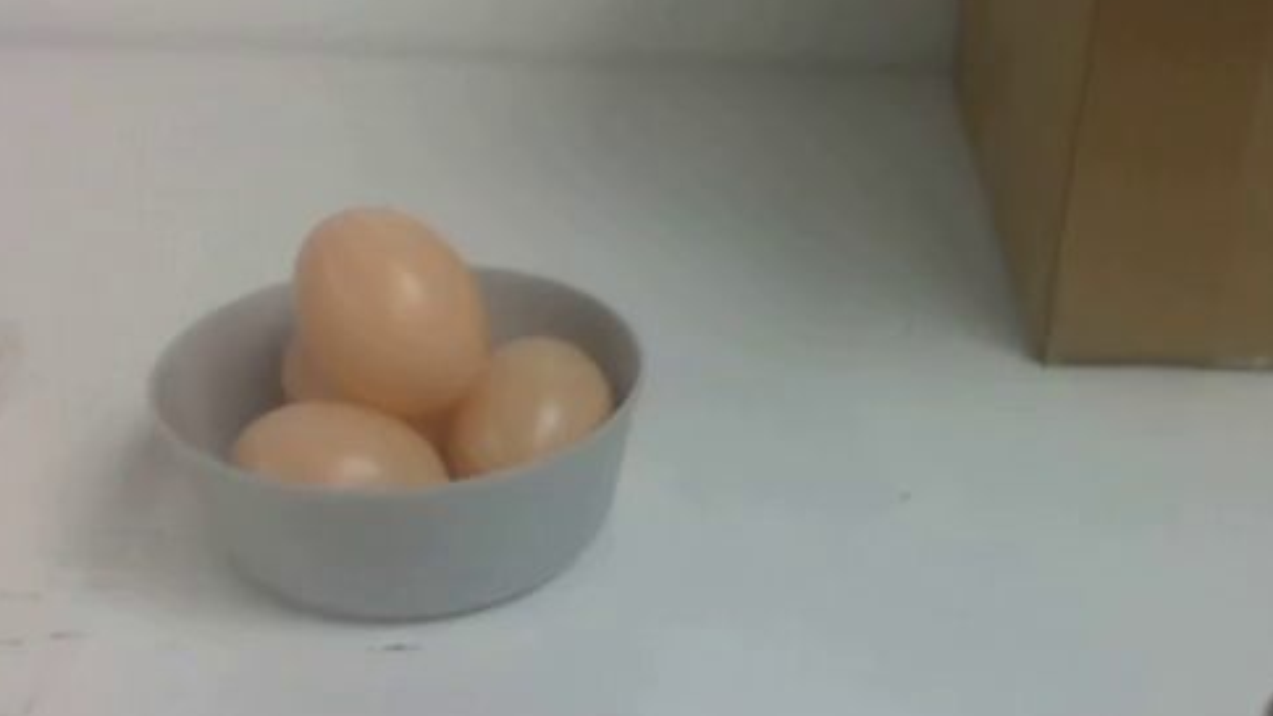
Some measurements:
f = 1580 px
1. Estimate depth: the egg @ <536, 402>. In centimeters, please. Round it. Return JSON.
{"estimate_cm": 39}
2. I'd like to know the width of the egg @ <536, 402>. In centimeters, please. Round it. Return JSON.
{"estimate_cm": 4}
